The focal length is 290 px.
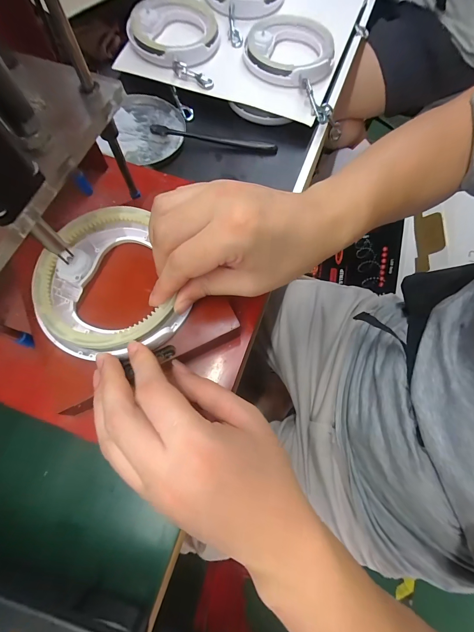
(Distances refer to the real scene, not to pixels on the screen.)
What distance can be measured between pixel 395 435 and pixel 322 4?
1.002 m

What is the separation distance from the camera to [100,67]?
17.80 inches

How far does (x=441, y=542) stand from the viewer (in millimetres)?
317

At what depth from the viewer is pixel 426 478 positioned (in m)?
0.302

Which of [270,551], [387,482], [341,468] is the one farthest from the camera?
[341,468]

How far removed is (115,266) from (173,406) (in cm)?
14.4

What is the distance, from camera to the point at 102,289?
0.818 feet

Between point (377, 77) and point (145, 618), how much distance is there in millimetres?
1054

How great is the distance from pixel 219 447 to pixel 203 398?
1.91 inches

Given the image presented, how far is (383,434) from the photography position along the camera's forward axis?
33.3 centimetres

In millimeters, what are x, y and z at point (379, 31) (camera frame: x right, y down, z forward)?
(343, -684, 689)

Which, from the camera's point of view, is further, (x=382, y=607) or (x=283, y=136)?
(x=283, y=136)

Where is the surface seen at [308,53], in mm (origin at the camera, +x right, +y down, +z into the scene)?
(113, -412, 451)

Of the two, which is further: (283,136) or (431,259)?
(431,259)

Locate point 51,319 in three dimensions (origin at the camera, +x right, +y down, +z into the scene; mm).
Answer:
(-144, 2, 223)

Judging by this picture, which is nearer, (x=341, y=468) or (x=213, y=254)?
(x=213, y=254)

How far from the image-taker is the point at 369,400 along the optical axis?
367 millimetres

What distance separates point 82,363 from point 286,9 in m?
1.035

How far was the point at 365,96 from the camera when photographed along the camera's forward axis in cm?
74.9

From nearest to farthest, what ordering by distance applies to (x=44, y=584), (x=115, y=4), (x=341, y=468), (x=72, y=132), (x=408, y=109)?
(x=72, y=132), (x=44, y=584), (x=341, y=468), (x=115, y=4), (x=408, y=109)

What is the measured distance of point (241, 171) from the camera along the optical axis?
0.395 m

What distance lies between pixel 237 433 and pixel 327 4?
1.036 meters

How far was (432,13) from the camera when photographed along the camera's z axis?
694mm
